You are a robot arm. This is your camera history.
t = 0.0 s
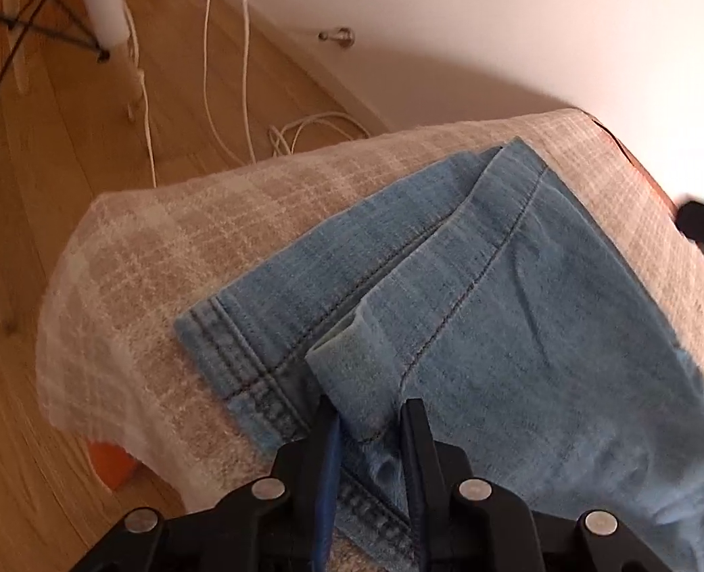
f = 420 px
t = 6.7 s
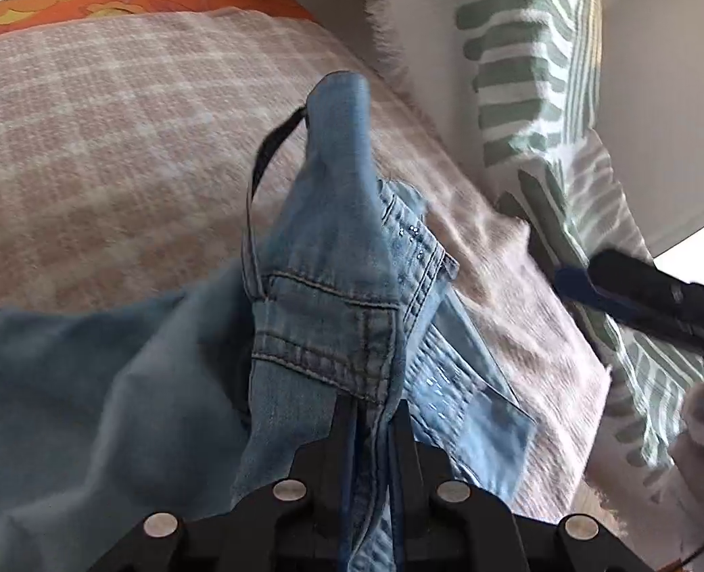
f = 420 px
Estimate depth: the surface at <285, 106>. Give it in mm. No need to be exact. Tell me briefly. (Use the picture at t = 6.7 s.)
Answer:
Roughly 327 mm.
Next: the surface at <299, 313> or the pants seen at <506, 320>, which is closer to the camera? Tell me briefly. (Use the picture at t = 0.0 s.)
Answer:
Going with the surface at <299, 313>.
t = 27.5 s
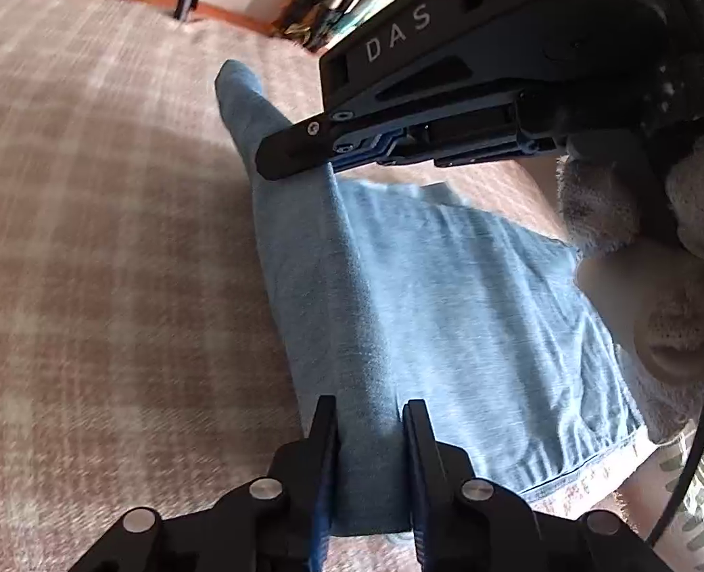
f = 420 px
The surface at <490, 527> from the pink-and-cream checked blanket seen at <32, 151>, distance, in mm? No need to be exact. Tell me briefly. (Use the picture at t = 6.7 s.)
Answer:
275 mm
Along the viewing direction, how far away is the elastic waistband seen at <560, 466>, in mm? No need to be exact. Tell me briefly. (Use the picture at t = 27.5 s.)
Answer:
Roughly 258 mm from the viewpoint.
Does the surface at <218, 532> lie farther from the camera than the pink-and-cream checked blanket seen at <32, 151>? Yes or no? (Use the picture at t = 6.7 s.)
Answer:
no
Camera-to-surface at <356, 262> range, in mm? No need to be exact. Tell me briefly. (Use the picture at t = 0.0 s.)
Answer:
Approximately 156 mm.
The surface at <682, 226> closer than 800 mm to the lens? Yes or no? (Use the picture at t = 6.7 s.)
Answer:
no
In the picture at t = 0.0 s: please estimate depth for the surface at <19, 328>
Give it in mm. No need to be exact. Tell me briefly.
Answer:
I'd say 397 mm.
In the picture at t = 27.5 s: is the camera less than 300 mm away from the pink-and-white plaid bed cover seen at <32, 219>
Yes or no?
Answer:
yes
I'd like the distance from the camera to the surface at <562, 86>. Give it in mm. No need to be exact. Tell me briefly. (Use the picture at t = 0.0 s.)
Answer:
Maybe 533 mm.
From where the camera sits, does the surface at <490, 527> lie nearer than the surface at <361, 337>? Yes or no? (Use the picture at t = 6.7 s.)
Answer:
yes
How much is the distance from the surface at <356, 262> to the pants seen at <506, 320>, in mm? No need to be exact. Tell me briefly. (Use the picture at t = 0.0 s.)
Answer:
Estimated: 67 mm.
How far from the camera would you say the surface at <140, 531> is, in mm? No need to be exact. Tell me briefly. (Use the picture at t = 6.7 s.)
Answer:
That's 63 mm.
